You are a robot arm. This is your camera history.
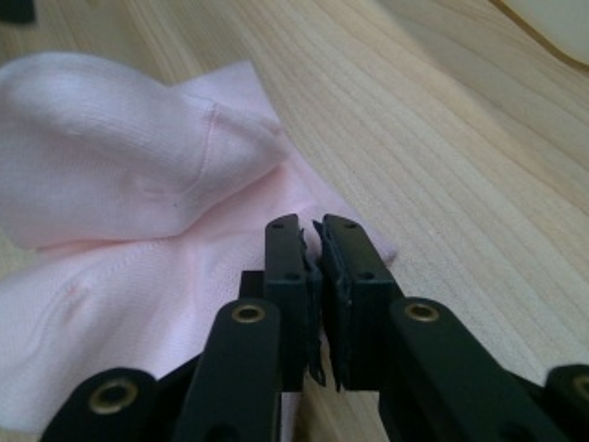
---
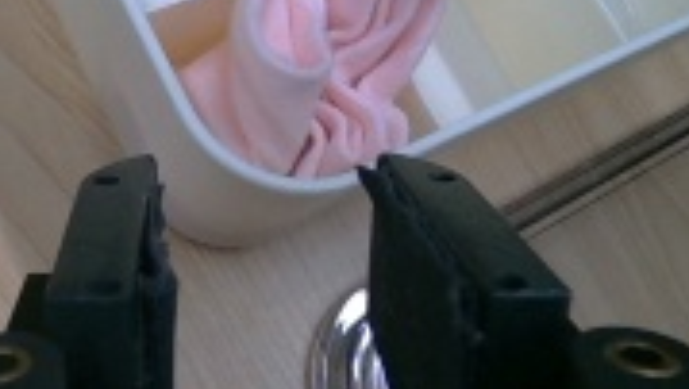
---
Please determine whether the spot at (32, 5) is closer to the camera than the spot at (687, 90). Yes
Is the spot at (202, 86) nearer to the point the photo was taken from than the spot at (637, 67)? Yes
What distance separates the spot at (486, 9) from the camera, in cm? 27.6 cm
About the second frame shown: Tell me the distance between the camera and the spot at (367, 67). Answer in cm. 20.5 cm
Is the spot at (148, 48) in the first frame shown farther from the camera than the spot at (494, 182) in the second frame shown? No
